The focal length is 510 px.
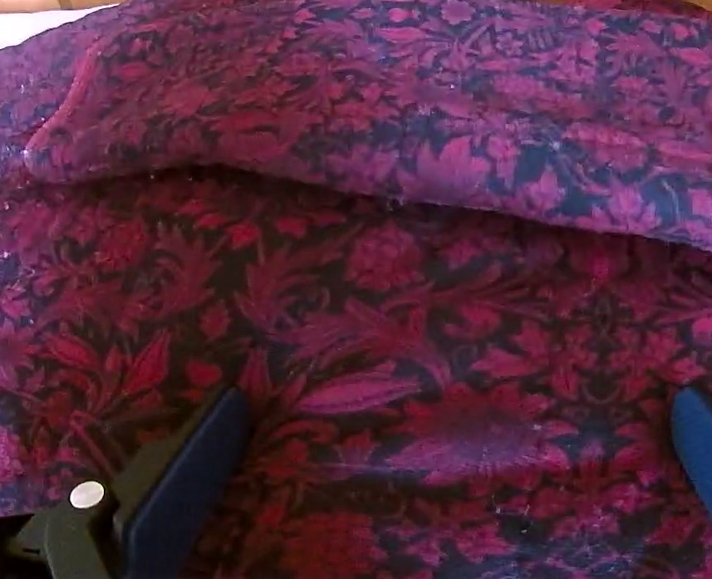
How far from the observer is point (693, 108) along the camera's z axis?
13.9 cm

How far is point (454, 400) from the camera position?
100 millimetres

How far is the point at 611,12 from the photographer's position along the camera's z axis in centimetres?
15.9

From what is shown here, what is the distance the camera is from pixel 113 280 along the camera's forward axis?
0.136 m

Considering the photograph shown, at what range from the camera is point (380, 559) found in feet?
0.284

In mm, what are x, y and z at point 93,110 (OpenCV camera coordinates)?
(-106, -66, 173)

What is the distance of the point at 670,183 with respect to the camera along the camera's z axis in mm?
94

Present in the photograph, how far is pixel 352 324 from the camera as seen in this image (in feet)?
0.379

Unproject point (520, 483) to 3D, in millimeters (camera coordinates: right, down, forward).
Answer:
(30, 38, 90)

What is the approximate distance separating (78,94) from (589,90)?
0.200 m

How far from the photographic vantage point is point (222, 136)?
13.9 centimetres

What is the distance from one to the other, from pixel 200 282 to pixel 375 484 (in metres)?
0.069

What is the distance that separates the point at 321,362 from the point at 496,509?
0.158 ft

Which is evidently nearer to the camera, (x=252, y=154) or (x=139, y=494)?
(x=139, y=494)

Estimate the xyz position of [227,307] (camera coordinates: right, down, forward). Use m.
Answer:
(-0.032, 0.005, 0.125)

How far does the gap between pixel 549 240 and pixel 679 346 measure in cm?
4.1

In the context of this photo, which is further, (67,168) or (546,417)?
(67,168)

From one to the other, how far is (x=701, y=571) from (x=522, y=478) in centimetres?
4.2

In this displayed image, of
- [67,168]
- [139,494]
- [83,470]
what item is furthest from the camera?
[67,168]

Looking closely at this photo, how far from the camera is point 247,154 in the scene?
5.35 inches

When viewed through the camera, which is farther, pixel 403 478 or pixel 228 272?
pixel 228 272

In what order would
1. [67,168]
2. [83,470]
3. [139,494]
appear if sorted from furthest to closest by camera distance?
[67,168], [83,470], [139,494]

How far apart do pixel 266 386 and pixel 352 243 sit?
41 millimetres
